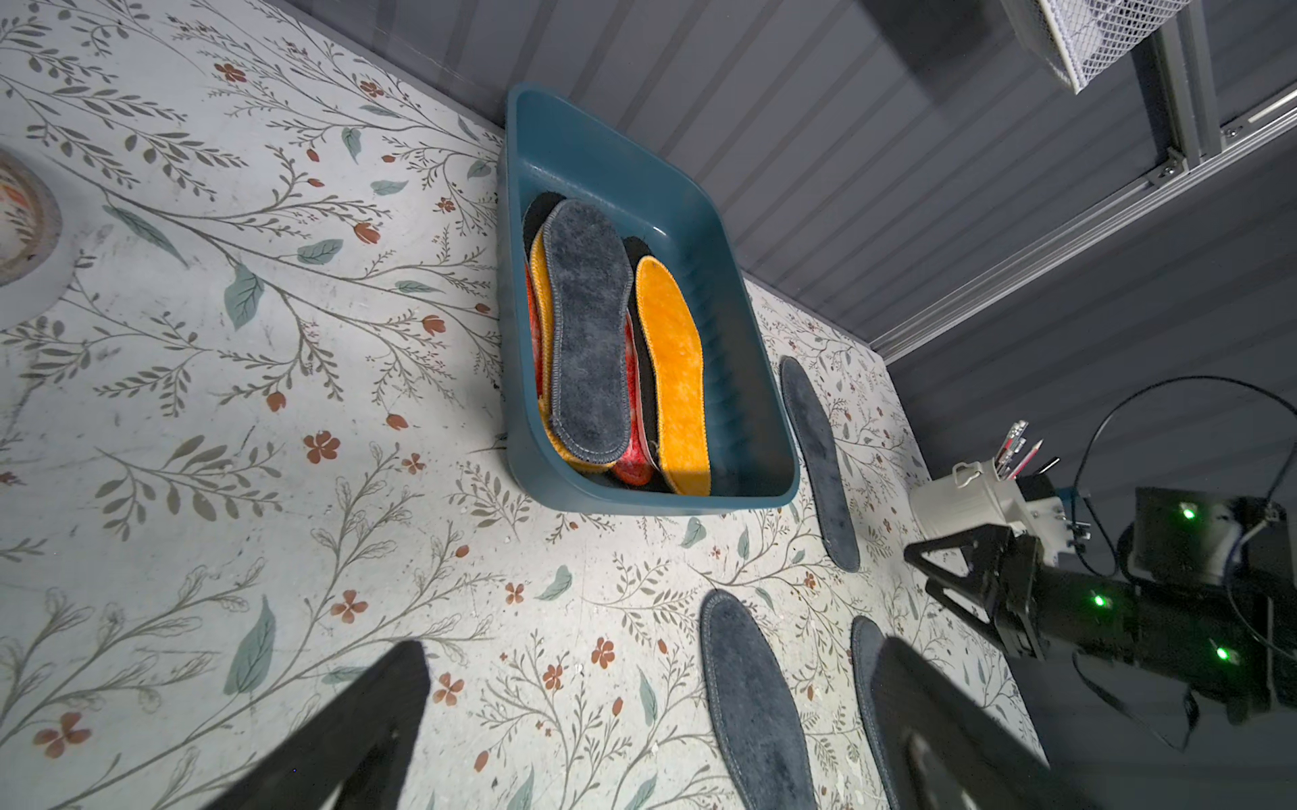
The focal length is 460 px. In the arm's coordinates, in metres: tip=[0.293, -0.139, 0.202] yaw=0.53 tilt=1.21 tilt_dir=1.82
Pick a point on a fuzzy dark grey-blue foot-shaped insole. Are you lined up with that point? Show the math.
Fuzzy dark grey-blue foot-shaped insole: at (588, 262)
Going straight down, the gripper lands at: (418, 722)
Error right in the picture ≈ 0.035 m
Error up in the picture ≈ 0.290 m
Picture right, in the arm's axes = (cos(yaw), sin(yaw)) = (cos(0.53), sin(0.53)) = (0.863, 0.506)
Picture up, in the arm's axes = (-sin(yaw), cos(yaw)) = (-0.506, 0.863)
Move = error right · picture right + error up · picture up = 0.035 · (0.863, 0.506) + 0.290 · (-0.506, 0.863) = (-0.117, 0.268) m
Goal = tip + move = (0.293, -0.139) + (-0.117, 0.268) = (0.176, 0.129) m
Distance to move = √((-0.117)² + 0.268²) = 0.292 m
Lined up (within 0.02 m)? 0.292 ≥ 0.02, so no
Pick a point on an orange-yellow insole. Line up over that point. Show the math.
Orange-yellow insole: at (673, 341)
Going straight down, the gripper lands at: (418, 722)
Error right in the picture ≈ 0.131 m
Error up in the picture ≈ 0.272 m
Picture right, in the arm's axes = (cos(yaw), sin(yaw)) = (cos(0.53), sin(0.53)) = (0.863, 0.506)
Picture up, in the arm's axes = (-sin(yaw), cos(yaw)) = (-0.506, 0.863)
Move = error right · picture right + error up · picture up = 0.131 · (0.863, 0.506) + 0.272 · (-0.506, 0.863) = (-0.025, 0.301) m
Goal = tip + move = (0.293, -0.139) + (-0.025, 0.301) = (0.268, 0.162) m
Distance to move = √((-0.025)² + 0.301²) = 0.302 m
Already lined up (within 0.02 m)? 0.302 ≥ 0.02, so no
